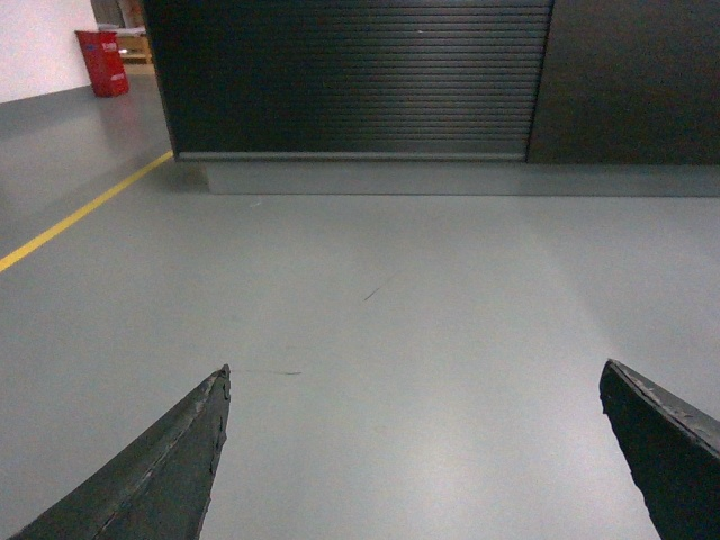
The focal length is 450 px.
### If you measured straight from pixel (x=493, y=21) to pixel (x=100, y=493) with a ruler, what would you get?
around 1.69 m

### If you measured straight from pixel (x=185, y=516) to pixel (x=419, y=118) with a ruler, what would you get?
around 1.63 m

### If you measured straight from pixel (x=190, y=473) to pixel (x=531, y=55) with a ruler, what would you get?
around 1.71 m

